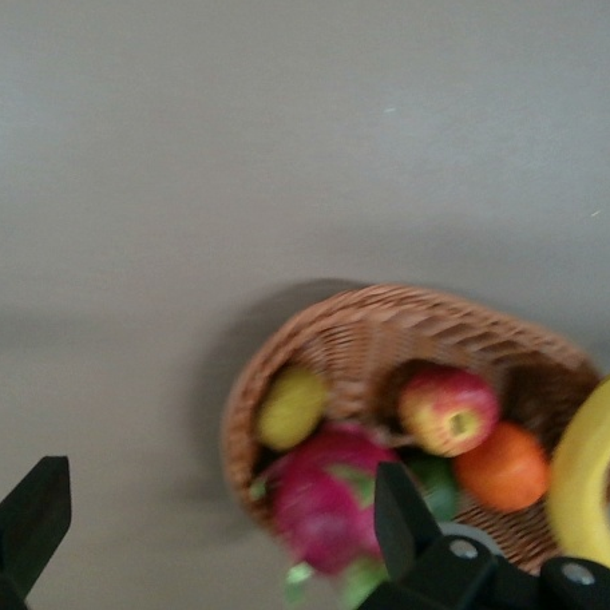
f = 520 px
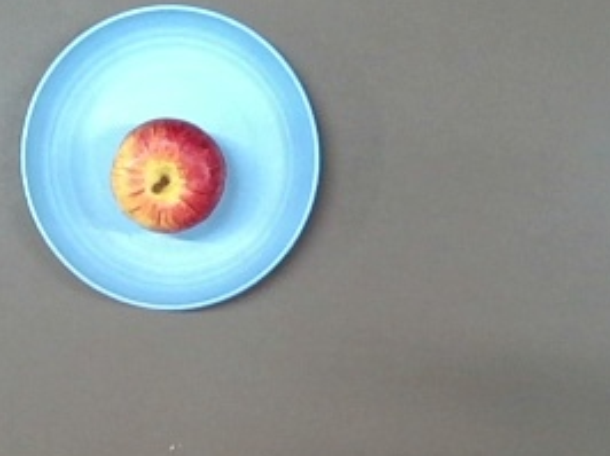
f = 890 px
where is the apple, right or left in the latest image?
Left

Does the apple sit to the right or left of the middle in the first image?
Right

